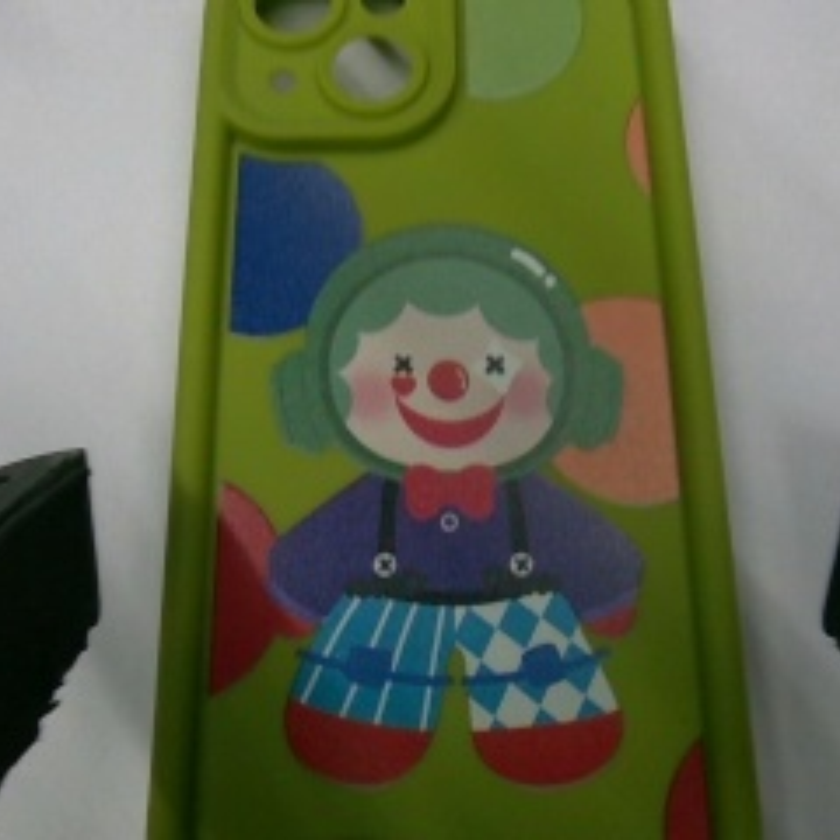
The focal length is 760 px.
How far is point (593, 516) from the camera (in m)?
0.100
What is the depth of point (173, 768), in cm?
9.5
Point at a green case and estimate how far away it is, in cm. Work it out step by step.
Location: (449, 659)
Edges: (176, 420), (715, 420)
Span in pixels = 715 − 176 = 539 px
Real span ≈ 7.4 cm
Depth = focal length × real span / span in pixels = 760 × 7.4 / 539 = 10.4 cm
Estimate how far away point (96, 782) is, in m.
0.105
